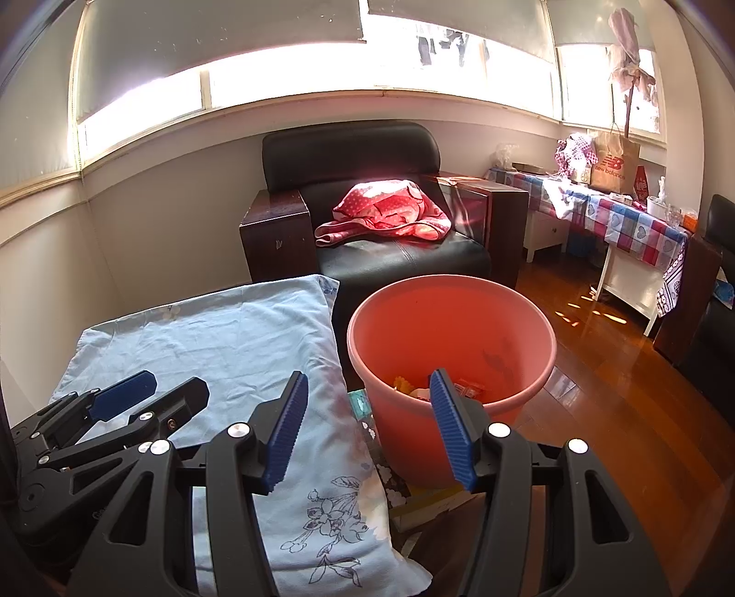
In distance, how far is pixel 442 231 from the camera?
2.975 ft

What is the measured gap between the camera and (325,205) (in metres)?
1.05

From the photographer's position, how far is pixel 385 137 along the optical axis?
1113mm

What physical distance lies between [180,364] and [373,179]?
41.98 inches

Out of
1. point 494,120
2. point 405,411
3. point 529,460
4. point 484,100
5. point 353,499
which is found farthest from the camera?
point 494,120

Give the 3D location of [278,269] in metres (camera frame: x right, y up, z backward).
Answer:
(-0.229, 0.085, -0.696)

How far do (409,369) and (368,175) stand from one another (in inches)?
38.48

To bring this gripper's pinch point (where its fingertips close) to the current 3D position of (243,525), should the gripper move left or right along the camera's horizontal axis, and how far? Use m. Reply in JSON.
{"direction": "left", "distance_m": 0.028}

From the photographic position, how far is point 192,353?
1.107ft

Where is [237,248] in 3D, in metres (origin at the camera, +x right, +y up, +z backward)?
(-0.661, 0.273, -1.303)

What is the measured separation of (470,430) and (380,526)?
13.9 centimetres

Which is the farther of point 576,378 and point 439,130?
point 439,130

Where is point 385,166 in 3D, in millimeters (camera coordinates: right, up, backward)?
(73, 600, -1140)

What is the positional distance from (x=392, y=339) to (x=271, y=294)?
21.2 centimetres

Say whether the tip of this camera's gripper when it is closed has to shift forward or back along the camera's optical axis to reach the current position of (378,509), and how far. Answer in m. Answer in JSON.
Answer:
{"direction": "forward", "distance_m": 0.041}

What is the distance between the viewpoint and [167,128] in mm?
839

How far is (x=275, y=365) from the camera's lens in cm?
31.2

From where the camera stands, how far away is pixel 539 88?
136.5cm

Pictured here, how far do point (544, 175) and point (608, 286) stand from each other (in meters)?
0.80

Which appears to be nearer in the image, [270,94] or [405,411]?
[405,411]

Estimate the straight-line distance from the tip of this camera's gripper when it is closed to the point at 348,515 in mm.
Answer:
116

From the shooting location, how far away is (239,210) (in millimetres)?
1207

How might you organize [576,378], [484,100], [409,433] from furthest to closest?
[484,100], [576,378], [409,433]

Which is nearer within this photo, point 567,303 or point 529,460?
point 529,460

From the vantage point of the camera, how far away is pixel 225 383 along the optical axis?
29.0cm

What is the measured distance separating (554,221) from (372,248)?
1.34 m

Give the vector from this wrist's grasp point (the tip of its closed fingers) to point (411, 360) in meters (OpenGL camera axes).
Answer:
(0.061, -0.047, -0.273)
